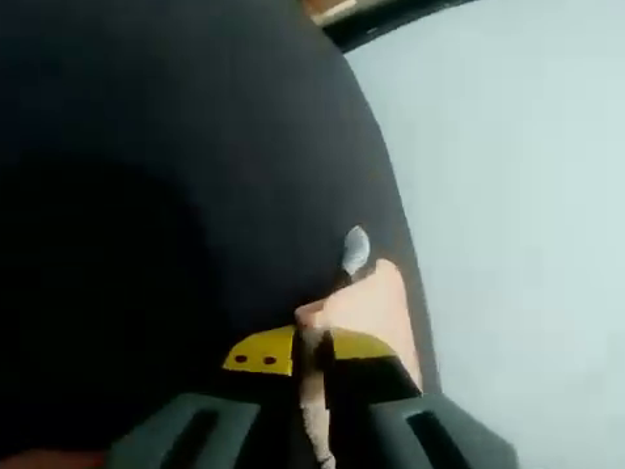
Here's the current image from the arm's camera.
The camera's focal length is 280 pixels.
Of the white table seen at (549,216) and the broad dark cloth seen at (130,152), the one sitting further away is the white table.
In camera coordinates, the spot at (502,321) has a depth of 45.4 centimeters.
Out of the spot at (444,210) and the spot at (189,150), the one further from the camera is the spot at (444,210).
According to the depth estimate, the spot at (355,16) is 46.9 centimeters from the camera.
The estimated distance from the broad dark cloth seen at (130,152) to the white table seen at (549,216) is 61.0 centimeters.
